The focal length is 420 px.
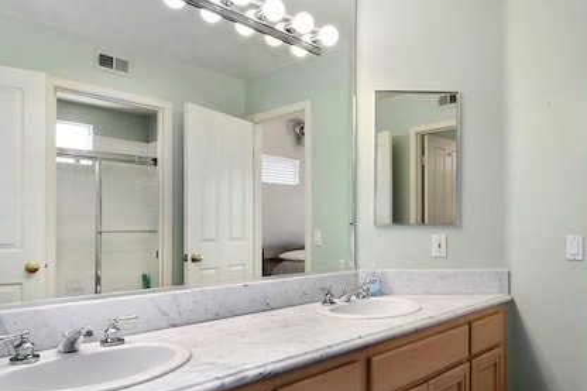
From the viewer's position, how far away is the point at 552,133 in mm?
1947

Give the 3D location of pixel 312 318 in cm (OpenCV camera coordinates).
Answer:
(8, 48, 163)

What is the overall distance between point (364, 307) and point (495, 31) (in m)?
1.58

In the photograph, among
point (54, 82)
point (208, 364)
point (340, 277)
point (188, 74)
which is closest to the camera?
point (208, 364)

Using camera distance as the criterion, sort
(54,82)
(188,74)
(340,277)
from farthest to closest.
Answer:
(340,277) → (188,74) → (54,82)

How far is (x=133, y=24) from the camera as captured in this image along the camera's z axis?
1.61 m

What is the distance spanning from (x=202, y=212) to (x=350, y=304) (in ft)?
2.49

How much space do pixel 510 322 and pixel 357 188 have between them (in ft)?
3.49

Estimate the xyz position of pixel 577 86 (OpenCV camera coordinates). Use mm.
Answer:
(1352, -518, 1879)

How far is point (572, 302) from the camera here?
1.83 metres

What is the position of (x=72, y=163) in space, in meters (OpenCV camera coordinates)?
(-0.68, -0.10, 1.44)

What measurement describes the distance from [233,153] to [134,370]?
0.94 m

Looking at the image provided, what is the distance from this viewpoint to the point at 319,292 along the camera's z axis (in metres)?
1.98

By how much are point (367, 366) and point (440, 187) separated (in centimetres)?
113

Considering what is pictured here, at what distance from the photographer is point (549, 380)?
1.89 metres

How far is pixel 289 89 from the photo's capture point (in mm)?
2063

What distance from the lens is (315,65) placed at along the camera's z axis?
2150mm

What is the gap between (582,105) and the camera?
73.2 inches

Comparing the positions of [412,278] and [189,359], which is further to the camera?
[412,278]

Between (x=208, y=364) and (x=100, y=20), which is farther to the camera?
(x=100, y=20)

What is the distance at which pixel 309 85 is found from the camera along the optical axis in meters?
2.13

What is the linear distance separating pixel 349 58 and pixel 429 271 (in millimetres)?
1193

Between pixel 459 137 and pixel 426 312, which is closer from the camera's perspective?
pixel 426 312
